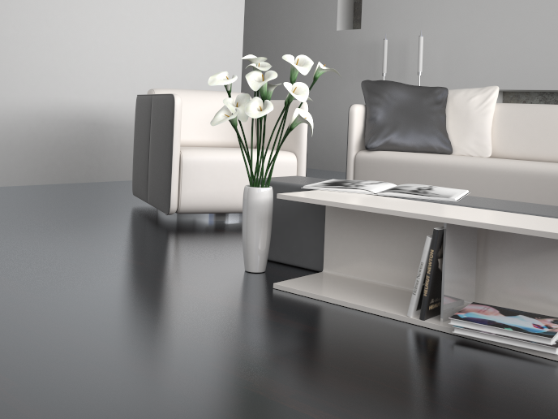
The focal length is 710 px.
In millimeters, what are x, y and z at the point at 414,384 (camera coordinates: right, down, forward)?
(297, 378, 1668)

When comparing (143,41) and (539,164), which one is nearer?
(539,164)

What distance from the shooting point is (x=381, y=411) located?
1513 mm

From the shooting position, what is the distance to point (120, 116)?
5.50 meters

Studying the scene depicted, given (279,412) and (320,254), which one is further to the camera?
(320,254)

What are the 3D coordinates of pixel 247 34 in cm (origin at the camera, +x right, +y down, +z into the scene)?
(-37, -206, 826)

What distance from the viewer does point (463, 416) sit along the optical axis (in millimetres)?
1511

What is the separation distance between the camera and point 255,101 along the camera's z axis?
2351mm

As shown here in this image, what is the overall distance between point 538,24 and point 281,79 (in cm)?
294

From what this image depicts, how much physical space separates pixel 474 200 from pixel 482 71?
4.22 meters

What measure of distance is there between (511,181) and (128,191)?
2.53 metres

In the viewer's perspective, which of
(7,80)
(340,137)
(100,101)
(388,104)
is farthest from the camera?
(340,137)

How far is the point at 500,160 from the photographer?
152 inches

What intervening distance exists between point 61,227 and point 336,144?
14.8 feet

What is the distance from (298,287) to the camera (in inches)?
94.8

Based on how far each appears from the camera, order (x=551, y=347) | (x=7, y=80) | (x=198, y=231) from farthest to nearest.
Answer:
1. (x=7, y=80)
2. (x=198, y=231)
3. (x=551, y=347)

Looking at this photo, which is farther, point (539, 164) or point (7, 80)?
point (7, 80)

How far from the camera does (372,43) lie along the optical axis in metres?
7.13

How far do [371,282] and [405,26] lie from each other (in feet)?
16.0

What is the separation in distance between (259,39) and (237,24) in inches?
73.4

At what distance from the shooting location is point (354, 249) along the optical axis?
2.57 metres

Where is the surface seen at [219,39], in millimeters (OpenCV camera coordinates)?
(-525, -1495, 6171)

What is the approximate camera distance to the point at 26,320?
6.42 ft
